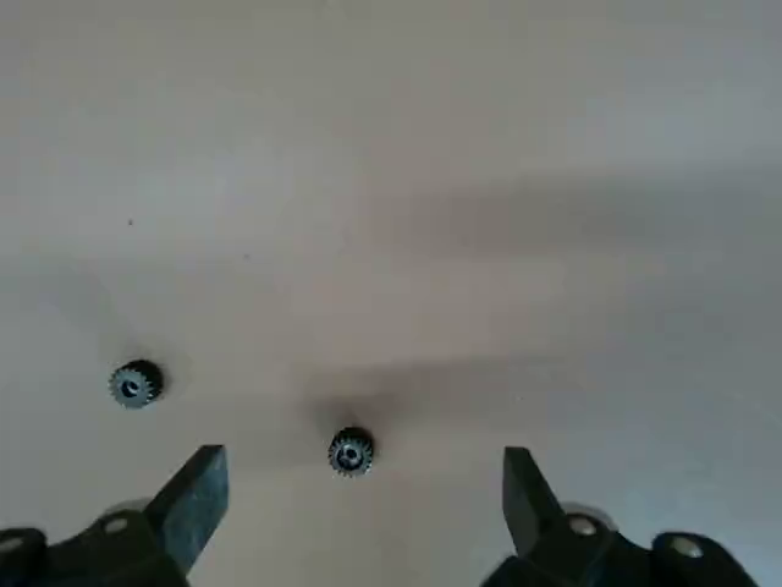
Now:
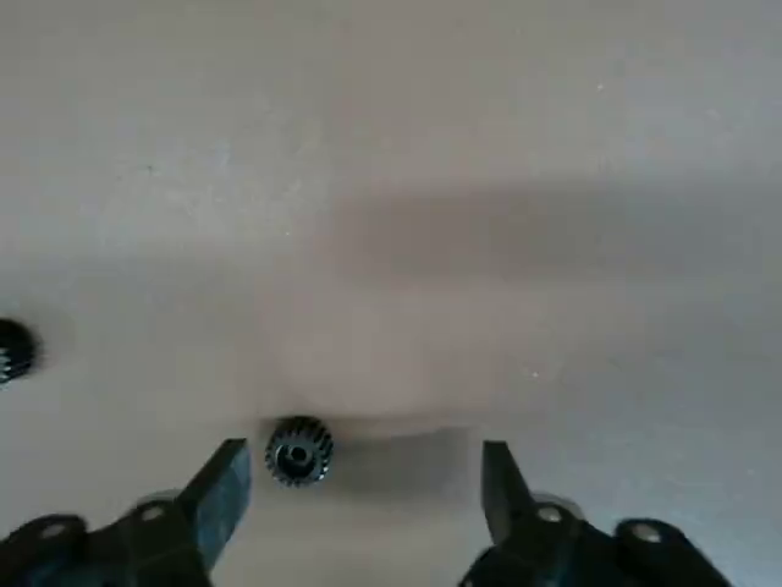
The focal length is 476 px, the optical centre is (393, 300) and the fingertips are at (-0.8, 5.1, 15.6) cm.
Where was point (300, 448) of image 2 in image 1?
[352, 450]
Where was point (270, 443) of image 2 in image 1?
[331, 445]
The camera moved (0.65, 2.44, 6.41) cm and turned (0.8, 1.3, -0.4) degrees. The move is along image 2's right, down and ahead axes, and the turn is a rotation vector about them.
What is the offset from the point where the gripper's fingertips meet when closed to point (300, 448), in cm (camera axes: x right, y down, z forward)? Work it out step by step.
Same point in image 1: (352, 450)
Lens distortion: small
With the camera's turn undone = (352, 450) rotated by (-0.8, -1.3, 0.4) degrees = (340, 457)
Disparity in x = 340 - 300 = 40 px
Pixels from centre = 340 - 393 = -53 px
Depth = (focal length * move right - pixels from centre * move ahead) / disparity = (476 * 0.65 - (-53) * 6.41) / 40 = (309.4 - (-339.73)) / 40 = 649.13 / 40 = 16.2 cm
Right of the camera = (x - centre x) * depth / focal length = (300 - 393) * 16.2 / 476 = -3.2 cm
Down from the camera = (y - centre y) * depth / focal length = (448 - 300) * 16.2 / 476 = 5.0 cm
From the fingertips = (right, down, depth) - fingertips = (-3.2, 5.0, 16.2) - (-0.8, 5.1, 15.6) = (-2.4, -0.1, 0.6) cm
Between the fingers? maybe
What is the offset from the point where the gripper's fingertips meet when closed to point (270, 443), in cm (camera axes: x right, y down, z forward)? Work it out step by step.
Same point in image 1: (331, 445)
Lens distortion: small
With the camera's turn undone = (331, 445) rotated by (-0.8, -1.3, 0.4) degrees = (319, 452)
Disparity in x = 319 - 270 = 49 px
Pixels from centre = 319 - 393 = -74 px
Depth = (focal length * move right - pixels from centre * move ahead) / disparity = (476 * 0.65 - (-74) * 6.41) / 49 = (309.4 - (-474.34)) / 49 = 783.74 / 49 = 16.0 cm
Right of the camera = (x - centre x) * depth / focal length = (270 - 393) * 16.0 / 476 = -4.1 cm
Down from the camera = (y - centre y) * depth / focal length = (443 - 300) * 16.0 / 476 = 4.8 cm
From the fingertips = (right, down, depth) - fingertips = (-4.1, 4.8, 16.0) - (-0.8, 5.1, 15.6) = (-3.3, -0.3, 0.4) cm
Between the fingers? maybe
